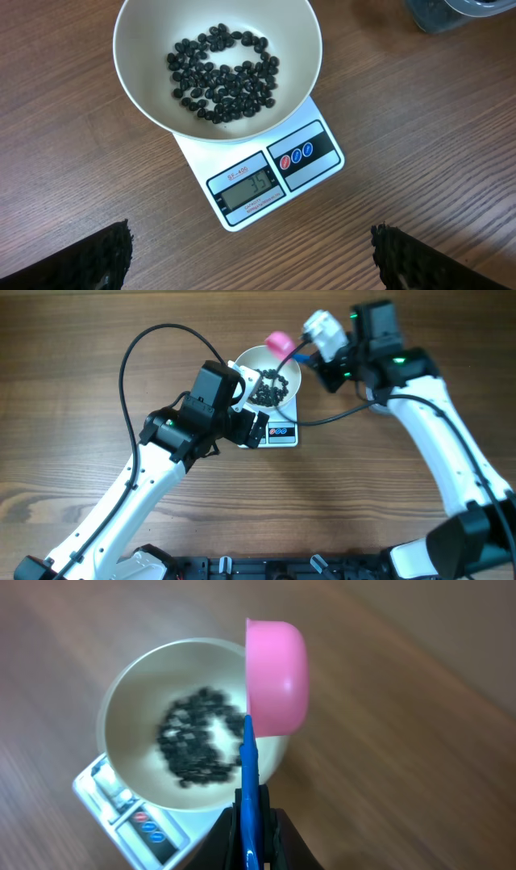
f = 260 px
fingertip plane to the scale at pixel [266, 181] (mm):
164
finger-to-display at pixel [252, 187] gap (mm):
183
forward fingertip travel left to the white bowl at pixel [146, 72] (mm):
176
sideways and up-down end effector shift to the white bowl at pixel [146, 72] (mm; use signs: + is left and up):
(104, 26)
